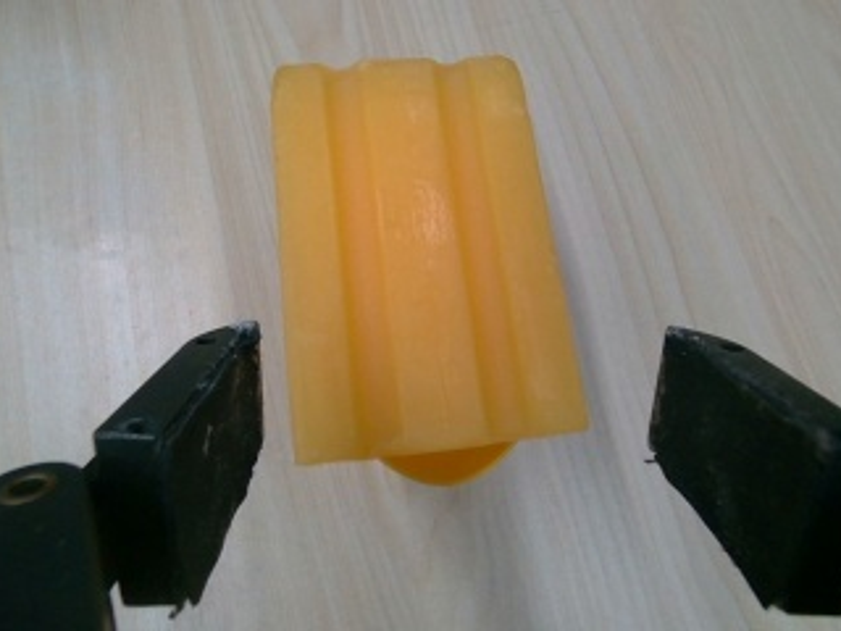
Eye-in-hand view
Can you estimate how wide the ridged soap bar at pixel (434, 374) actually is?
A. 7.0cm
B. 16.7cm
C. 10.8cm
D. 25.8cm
A.
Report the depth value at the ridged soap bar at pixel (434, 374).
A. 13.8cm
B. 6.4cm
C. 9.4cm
A.
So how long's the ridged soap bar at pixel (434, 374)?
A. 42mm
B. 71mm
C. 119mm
C.
